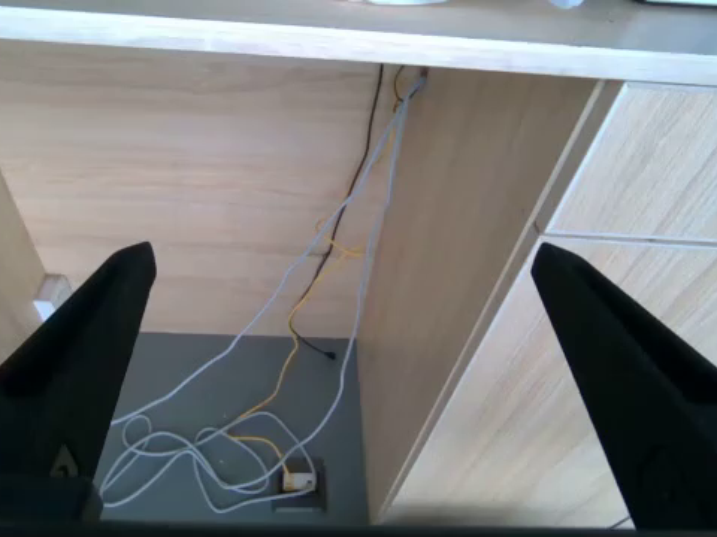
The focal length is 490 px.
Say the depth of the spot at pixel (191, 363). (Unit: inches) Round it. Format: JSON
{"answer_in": 48}

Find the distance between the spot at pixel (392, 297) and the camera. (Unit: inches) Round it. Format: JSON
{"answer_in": 36}

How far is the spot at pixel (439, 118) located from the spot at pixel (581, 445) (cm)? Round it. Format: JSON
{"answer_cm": 48}

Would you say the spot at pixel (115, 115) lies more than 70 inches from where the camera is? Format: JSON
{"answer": false}

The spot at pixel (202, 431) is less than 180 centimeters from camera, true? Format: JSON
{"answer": true}

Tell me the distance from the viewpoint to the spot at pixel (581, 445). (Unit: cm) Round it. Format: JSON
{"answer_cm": 70}

